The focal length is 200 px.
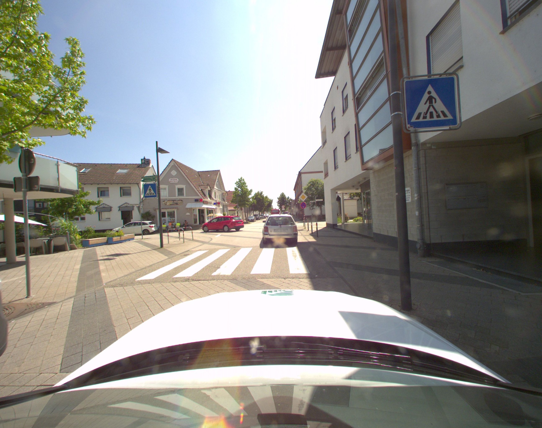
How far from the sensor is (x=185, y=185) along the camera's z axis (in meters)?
27.1

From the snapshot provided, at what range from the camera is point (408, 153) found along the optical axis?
628 cm

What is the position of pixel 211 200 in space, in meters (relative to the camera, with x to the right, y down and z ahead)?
(-9.36, -1.82, 30.25)

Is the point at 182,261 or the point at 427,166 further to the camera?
the point at 182,261

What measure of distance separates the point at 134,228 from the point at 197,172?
14251mm

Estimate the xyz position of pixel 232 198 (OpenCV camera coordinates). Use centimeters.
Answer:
(-854, -282, 4135)

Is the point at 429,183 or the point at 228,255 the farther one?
the point at 228,255

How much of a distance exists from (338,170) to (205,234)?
11.5 m

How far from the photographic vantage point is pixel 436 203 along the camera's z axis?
572 cm

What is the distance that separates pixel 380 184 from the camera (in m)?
8.17

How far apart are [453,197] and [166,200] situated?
2729cm

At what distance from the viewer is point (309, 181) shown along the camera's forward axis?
32.7m

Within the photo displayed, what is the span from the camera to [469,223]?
18.7ft

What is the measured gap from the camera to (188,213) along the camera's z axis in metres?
27.1

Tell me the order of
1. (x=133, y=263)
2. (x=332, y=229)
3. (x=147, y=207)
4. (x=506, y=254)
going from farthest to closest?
(x=147, y=207) > (x=332, y=229) > (x=133, y=263) > (x=506, y=254)

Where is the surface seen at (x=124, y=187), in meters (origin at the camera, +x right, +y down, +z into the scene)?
(-18.76, -3.10, 25.36)

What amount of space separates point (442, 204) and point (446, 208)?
0.50 ft

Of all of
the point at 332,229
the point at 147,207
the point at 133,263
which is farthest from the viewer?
the point at 147,207

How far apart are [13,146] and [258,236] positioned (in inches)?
403

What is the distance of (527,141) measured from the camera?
18.5 feet

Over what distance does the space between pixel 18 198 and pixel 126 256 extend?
15.8ft

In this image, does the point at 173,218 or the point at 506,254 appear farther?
the point at 173,218

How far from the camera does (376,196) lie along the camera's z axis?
28.2 feet
